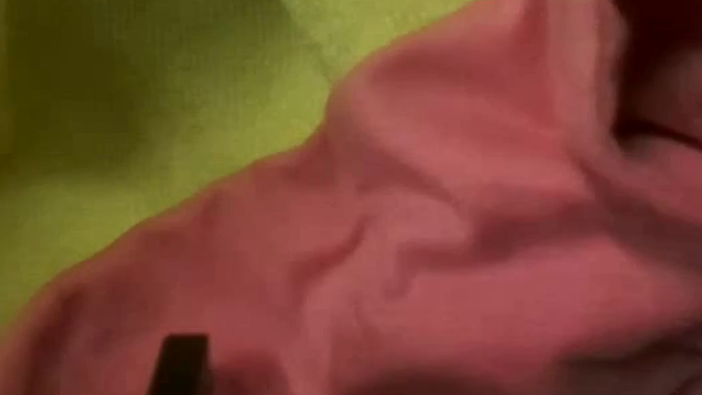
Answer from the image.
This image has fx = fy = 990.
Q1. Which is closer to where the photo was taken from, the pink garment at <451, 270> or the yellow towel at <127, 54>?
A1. The pink garment.

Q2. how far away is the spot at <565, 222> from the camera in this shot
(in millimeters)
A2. 143 mm.

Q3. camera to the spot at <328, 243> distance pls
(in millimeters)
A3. 173 mm.

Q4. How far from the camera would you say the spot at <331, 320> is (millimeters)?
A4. 171 mm.

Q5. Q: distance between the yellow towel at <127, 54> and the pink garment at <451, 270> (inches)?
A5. 2.9 in.

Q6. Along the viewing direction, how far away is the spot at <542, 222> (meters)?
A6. 0.144 m.

